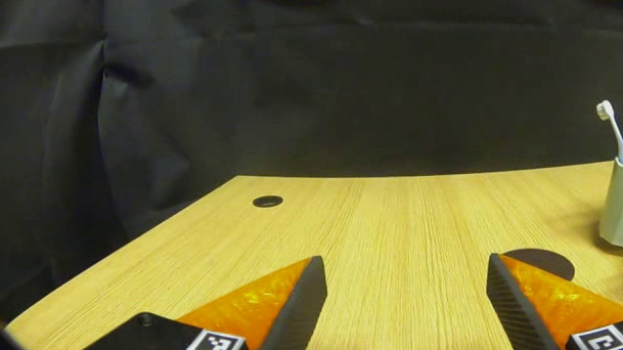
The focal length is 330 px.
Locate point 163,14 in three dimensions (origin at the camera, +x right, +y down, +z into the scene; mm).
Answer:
(-319, -326, 531)

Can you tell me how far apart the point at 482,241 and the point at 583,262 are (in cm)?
14.5

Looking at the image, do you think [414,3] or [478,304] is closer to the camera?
[478,304]

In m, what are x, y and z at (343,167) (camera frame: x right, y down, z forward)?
(0.060, -0.017, 0.625)

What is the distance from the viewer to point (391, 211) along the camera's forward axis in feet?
1.69

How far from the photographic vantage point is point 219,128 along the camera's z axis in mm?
636

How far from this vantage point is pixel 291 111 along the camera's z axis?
23.08 inches

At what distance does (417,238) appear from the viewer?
43.5 centimetres

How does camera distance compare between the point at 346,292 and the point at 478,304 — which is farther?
the point at 346,292

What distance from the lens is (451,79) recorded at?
0.49 m

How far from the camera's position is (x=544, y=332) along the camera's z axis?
0.07 metres

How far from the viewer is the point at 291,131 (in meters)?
0.61

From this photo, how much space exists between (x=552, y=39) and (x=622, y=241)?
1.360 ft

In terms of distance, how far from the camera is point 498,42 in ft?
1.44

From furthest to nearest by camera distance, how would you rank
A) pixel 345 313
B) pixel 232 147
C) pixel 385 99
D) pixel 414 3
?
pixel 232 147, pixel 385 99, pixel 414 3, pixel 345 313

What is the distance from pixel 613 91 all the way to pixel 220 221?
794 mm

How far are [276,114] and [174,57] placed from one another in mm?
247

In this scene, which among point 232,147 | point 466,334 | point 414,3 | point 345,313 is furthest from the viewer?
point 232,147

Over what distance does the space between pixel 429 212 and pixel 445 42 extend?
32.1 centimetres

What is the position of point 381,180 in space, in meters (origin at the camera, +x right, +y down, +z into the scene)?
(0.132, 0.013, 0.618)

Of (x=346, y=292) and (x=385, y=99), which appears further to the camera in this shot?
(x=385, y=99)

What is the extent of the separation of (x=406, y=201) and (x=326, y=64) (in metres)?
0.30

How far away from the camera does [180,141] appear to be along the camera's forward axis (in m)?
0.66
